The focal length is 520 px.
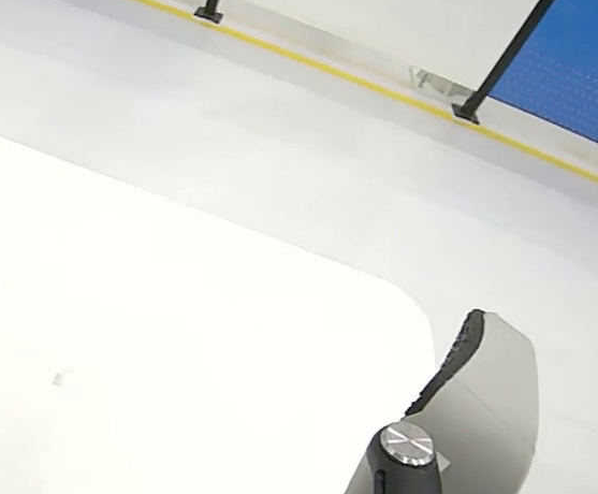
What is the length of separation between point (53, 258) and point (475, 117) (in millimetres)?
2879

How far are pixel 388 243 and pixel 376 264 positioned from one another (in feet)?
0.452

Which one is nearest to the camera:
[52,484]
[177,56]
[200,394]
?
[52,484]

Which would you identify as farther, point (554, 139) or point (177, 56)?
point (554, 139)

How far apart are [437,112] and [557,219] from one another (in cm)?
79.5

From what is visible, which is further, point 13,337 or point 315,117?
point 315,117

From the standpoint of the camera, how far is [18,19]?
6.554ft

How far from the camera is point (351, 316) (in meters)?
0.486

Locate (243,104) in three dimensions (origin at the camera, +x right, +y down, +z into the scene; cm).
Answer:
(-26.6, -56.1, 215.9)

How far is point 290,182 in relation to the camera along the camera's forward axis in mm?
1888

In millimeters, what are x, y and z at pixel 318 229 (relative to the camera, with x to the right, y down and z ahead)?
(27, -42, 1757)

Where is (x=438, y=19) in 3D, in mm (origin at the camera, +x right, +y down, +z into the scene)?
(615, -1059, 2735)

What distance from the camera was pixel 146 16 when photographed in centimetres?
243.7

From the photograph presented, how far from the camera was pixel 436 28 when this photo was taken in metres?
2.757

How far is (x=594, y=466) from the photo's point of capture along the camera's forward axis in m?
1.485

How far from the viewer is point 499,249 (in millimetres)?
2101

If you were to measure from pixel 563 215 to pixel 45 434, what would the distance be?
2.601 m

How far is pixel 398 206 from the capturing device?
2.043 m

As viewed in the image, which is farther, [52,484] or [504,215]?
[504,215]

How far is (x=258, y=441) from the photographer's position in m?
0.354

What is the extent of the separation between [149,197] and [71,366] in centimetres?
20.3

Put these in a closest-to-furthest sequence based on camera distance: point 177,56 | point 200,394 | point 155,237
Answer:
point 200,394 → point 155,237 → point 177,56

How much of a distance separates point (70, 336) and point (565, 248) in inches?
90.60
